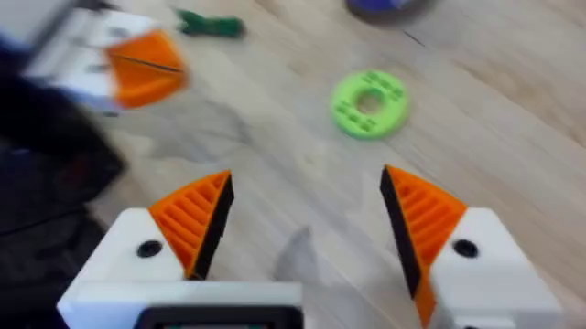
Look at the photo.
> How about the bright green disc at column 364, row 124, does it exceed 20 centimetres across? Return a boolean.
False
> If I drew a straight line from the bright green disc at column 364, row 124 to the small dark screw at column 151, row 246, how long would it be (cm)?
I get 29.9 centimetres.
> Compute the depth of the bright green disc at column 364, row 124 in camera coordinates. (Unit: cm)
Somewhere near 39.8 centimetres.
